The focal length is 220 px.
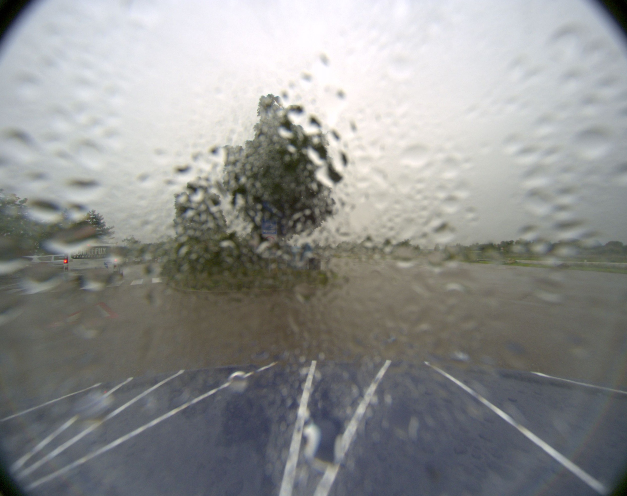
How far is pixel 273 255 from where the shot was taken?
845 centimetres

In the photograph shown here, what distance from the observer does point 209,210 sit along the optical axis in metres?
16.4

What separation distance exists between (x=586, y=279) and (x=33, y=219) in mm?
64957

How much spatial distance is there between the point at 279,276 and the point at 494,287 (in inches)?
347

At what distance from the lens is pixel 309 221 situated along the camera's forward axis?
9608mm

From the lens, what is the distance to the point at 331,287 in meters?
8.63

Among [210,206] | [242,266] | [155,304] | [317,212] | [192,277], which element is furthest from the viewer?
[210,206]

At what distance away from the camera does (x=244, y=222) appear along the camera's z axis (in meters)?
8.68

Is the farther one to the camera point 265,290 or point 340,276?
point 340,276

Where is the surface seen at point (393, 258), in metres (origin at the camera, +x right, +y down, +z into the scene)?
(15.53, 1.61, 43.57)

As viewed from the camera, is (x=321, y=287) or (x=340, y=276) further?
(x=340, y=276)

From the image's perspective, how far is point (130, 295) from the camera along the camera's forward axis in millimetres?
8253

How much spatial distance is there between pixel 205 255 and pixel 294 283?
5.80m

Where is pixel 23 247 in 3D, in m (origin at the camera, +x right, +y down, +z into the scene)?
(-46.91, -0.45, 35.47)

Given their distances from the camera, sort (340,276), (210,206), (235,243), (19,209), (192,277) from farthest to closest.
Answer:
(19,209)
(210,206)
(235,243)
(340,276)
(192,277)

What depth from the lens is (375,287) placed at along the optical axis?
9.04m

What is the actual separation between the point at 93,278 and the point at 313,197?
36.6 ft

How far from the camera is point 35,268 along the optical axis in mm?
14378

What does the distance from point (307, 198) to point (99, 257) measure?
1300 cm

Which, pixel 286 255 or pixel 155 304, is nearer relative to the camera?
pixel 155 304

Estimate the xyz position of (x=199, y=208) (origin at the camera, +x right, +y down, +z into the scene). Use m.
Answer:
(-8.35, -3.02, 16.02)

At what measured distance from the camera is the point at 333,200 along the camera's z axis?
993cm

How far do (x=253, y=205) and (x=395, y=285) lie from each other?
6861 millimetres
